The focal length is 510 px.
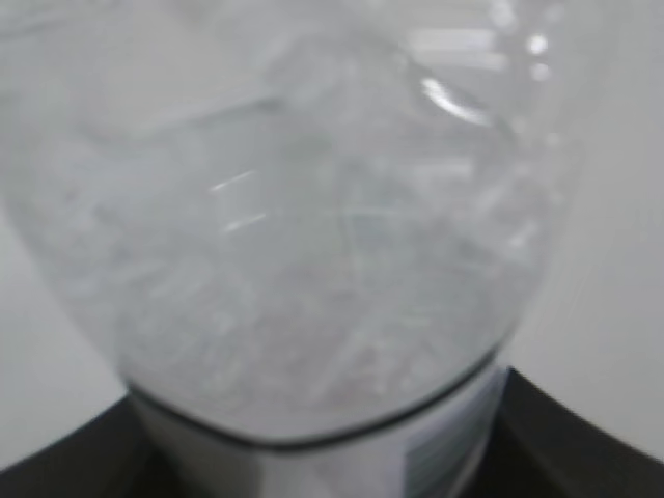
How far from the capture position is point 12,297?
25.6cm

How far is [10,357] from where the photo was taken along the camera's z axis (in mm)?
234

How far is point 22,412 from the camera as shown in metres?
0.21

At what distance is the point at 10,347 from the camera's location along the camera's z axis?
239mm
